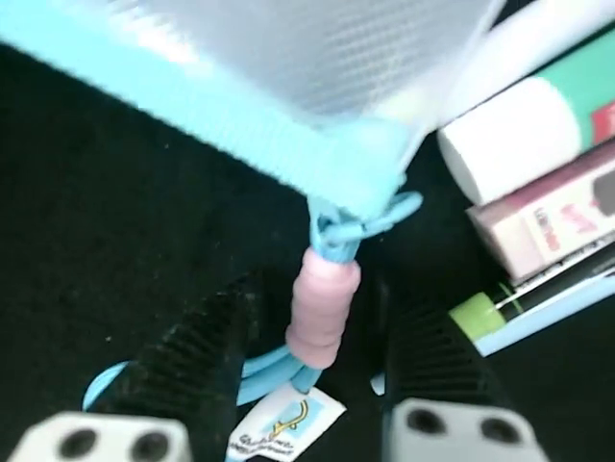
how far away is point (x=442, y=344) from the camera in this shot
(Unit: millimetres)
97 mm.
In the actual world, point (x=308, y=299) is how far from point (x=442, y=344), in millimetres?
32 mm.
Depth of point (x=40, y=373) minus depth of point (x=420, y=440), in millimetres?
63 mm.
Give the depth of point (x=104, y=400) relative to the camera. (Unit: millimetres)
83 mm.
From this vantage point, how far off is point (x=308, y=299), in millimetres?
104 mm.
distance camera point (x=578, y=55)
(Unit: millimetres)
94 mm.
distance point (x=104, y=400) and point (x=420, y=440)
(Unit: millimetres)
58 mm.
